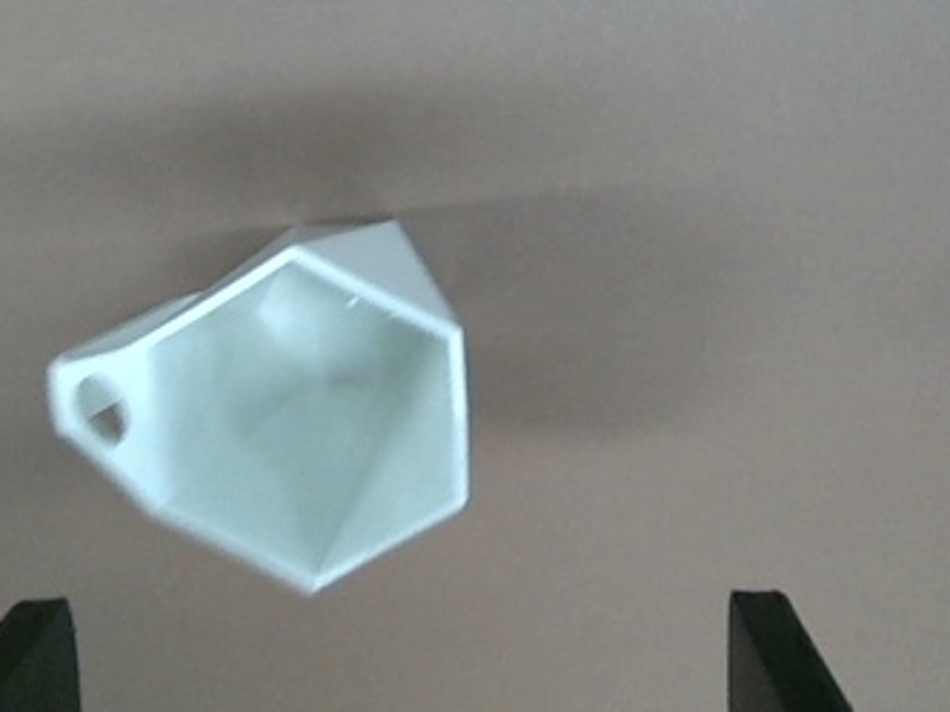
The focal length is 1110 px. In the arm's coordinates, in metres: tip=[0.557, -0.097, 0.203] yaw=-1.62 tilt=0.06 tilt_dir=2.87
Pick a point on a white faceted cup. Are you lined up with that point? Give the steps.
White faceted cup: at (307, 381)
Where the gripper would land: (446, 285)
Gap right in the image ≈ -0.046 m
Gap up in the image ≈ -0.031 m
Image right, in the arm's axes = (cos(yaw), sin(yaw)) = (cos(-1.62), sin(-1.62)) = (-0.049, -0.999)
Image up, in the arm's axes = (-sin(yaw), cos(yaw)) = (0.999, -0.049)
Move = gap right × image right + gap up × image up = -0.046 × (-0.049, -0.999) + (-0.031) × (0.999, -0.049) = (-0.029, 0.047) m
Goal = tip + move = (0.557, -0.097) + (-0.029, 0.047) = (0.528, -0.050) m
Length of the move = √((-0.029)² + 0.047²) = 0.055 m
Lined up (within 0.02 m)? 0.055 ≥ 0.02, so no
